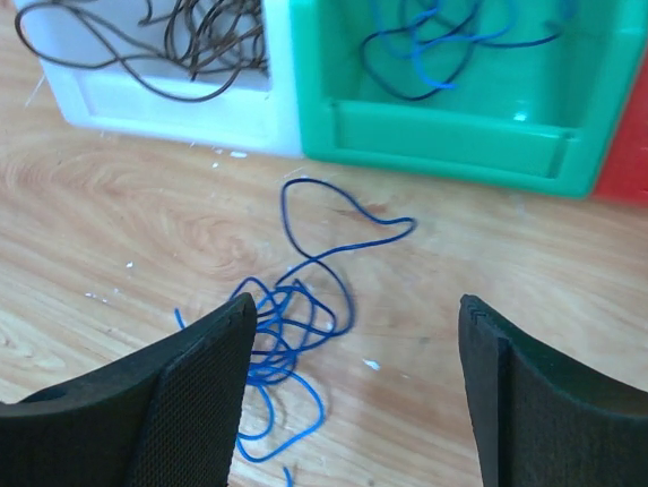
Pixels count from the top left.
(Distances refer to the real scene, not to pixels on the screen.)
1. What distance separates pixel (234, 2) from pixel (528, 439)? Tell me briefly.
Roughly 0.260 m in a straight line.
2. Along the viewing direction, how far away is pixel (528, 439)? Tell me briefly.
It's 0.078 m away.
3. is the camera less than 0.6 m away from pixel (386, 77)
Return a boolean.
true
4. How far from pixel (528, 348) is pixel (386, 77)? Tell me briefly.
Somewhere around 0.180 m.
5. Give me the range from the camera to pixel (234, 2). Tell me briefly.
About 0.265 m from the camera.
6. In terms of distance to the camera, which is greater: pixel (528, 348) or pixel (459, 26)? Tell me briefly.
My answer is pixel (459, 26).
